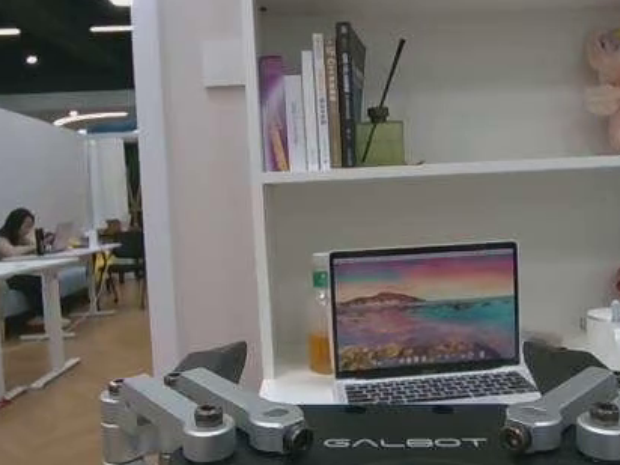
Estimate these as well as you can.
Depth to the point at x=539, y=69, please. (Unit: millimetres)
1202 mm

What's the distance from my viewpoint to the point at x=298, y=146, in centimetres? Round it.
103 cm

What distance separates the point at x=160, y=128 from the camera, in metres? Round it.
1.22 m

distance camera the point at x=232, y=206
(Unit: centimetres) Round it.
124 cm

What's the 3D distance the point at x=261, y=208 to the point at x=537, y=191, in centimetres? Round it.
61 cm

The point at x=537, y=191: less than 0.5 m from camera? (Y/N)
N

